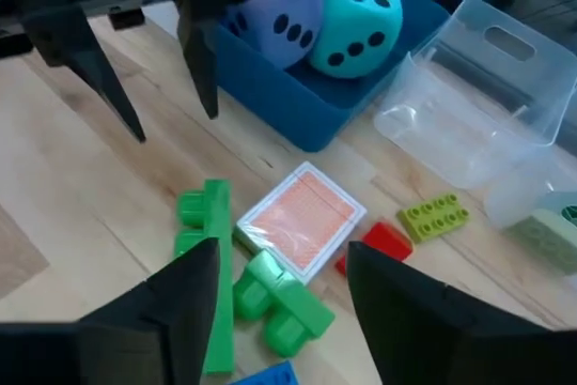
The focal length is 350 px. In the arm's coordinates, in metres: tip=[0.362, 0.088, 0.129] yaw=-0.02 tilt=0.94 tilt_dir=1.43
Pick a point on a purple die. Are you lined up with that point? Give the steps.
Purple die: pixel (278, 25)
Where the gripper would land if lowered straight down: (237, 330)
Gap right in the picture ≈ 0.022 m
Gap up in the picture ≈ 0.245 m
Picture right, in the arm's axes = (cos(yaw), sin(yaw)) = (cos(-0.02), sin(-0.02)) = (1.000, -0.020)
Picture up, in the arm's axes = (-sin(yaw), cos(yaw)) = (0.020, 1.000)
Move = gap right · picture right + gap up · picture up = 0.022 · (1.000, -0.020) + 0.245 · (0.020, 1.000) = (0.027, 0.245) m
Goal = tip + move = (0.362, 0.088) + (0.027, 0.245) = (0.389, 0.333) m
Distance to move = √(0.027² + 0.245²) = 0.246 m
Lined up (within 0.02 m)? 0.246 ≥ 0.02, so no
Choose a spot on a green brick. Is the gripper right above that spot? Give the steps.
Green brick: pixel (433, 218)
Where the gripper would land if lowered straight down: (237, 330)
Gap right in the picture ≈ 0.176 m
Gap up in the picture ≈ 0.108 m
Picture right, in the arm's axes = (cos(yaw), sin(yaw)) = (cos(-0.02), sin(-0.02)) = (1.000, -0.020)
Picture up, in the arm's axes = (-sin(yaw), cos(yaw)) = (0.020, 1.000)
Move = gap right · picture right + gap up · picture up = 0.176 · (1.000, -0.020) + 0.108 · (0.020, 1.000) = (0.178, 0.104) m
Goal = tip + move = (0.362, 0.088) + (0.178, 0.104) = (0.540, 0.192) m
Distance to move = √(0.178² + 0.104²) = 0.206 m
Lined up (within 0.02 m)? 0.206 ≥ 0.02, so no
